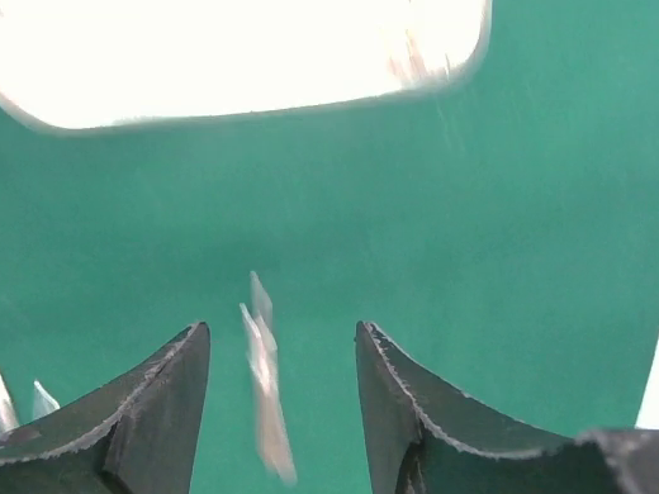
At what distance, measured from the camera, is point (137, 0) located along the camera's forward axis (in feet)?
0.720

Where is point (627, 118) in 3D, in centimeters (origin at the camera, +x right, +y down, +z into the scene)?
(18.8, -8.1, 31.5)

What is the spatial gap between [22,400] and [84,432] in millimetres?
247

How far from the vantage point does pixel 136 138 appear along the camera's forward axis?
0.784ft

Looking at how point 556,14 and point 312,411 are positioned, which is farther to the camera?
point 312,411

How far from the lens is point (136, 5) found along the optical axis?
0.721 ft

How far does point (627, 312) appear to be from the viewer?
37.4cm

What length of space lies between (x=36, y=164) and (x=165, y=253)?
0.075 meters

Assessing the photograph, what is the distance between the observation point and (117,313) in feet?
0.871

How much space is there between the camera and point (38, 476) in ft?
0.160

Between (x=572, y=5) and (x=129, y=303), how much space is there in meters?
0.297

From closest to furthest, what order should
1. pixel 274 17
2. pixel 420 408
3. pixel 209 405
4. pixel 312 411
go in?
1. pixel 420 408
2. pixel 274 17
3. pixel 209 405
4. pixel 312 411

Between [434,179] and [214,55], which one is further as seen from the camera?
[434,179]

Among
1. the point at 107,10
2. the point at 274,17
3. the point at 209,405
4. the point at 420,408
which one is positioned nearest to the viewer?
the point at 420,408

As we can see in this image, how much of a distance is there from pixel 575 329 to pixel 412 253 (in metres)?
0.154

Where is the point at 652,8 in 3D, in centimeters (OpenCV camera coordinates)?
(18.9, -14.0, 29.3)

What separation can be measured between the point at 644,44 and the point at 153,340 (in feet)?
1.109

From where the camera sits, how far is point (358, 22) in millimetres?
250

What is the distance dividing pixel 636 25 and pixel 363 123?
0.177 metres

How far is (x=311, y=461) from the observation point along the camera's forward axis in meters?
0.339

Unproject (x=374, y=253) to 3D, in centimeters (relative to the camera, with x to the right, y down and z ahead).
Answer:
(2.7, 0.4, 29.7)

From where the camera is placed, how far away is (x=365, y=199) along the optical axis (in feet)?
0.929

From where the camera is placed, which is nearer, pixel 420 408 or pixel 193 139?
pixel 420 408
